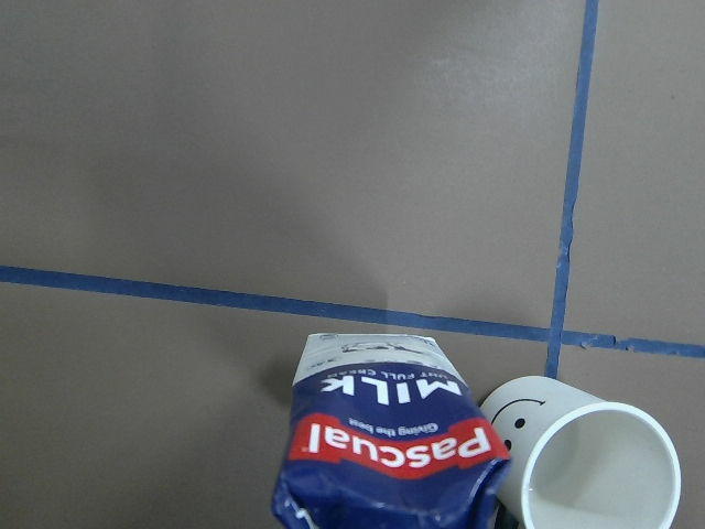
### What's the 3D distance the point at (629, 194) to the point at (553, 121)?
About 7.9 cm

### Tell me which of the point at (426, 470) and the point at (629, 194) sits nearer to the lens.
The point at (426, 470)

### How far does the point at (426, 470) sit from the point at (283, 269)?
About 19.1 cm

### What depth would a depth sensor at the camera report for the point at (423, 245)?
About 34.9 cm

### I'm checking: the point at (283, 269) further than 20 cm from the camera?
Yes

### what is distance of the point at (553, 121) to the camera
About 36.3 cm

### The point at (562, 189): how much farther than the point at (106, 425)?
About 4.8 cm

